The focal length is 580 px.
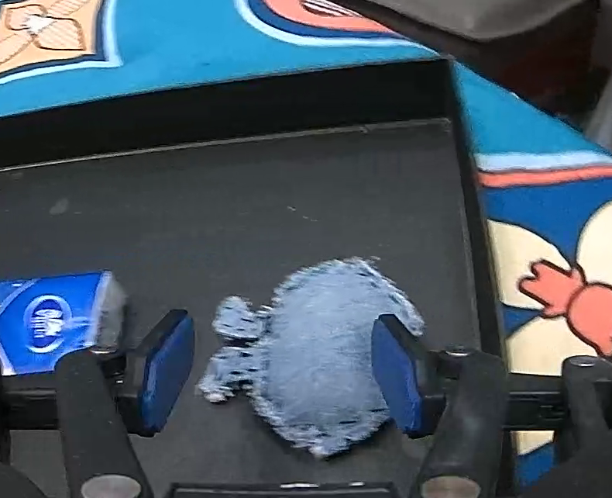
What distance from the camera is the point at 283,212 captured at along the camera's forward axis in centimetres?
22.3

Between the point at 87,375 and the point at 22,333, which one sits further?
the point at 22,333

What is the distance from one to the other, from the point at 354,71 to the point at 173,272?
10.7 cm

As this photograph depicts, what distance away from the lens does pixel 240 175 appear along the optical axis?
0.239m

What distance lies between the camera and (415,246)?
0.665 ft

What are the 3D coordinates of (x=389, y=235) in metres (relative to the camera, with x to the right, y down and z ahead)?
(0.030, -0.005, 0.208)

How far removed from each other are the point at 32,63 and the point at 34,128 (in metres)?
0.138

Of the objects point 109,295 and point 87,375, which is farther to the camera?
point 109,295

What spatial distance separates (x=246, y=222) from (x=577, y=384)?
15.8 cm

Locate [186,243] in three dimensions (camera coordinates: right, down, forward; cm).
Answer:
(-4.7, -0.2, 22.3)

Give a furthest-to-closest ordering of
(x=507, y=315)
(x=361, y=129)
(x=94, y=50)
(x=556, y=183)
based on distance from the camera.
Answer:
1. (x=94, y=50)
2. (x=361, y=129)
3. (x=556, y=183)
4. (x=507, y=315)

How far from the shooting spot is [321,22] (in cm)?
30.5

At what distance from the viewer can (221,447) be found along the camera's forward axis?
0.172 metres

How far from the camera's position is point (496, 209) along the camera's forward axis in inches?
8.14

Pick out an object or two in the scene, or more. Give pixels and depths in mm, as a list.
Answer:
- black tray [141, 201]: 243 mm
- blue fuzzy scrap [328, 354]: 163 mm

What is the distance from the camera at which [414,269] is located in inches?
7.76

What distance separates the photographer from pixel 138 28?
353 millimetres

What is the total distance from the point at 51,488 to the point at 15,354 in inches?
1.87
